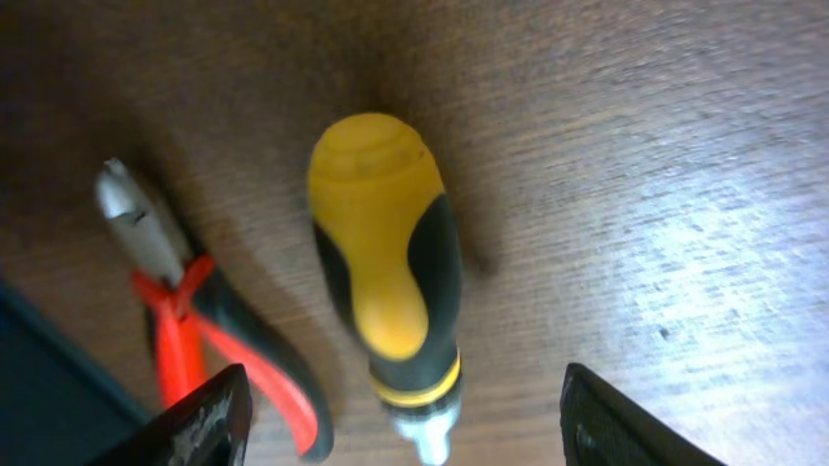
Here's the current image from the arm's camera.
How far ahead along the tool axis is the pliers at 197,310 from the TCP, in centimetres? Around 2 centimetres to go.
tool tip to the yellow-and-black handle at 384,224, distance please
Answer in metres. The yellow-and-black handle at 384,224 is 0.04 metres away.
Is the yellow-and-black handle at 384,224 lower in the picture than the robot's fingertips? No.
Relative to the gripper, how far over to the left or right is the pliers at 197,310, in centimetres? Maybe 6 centimetres left.
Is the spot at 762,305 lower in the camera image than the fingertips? No.
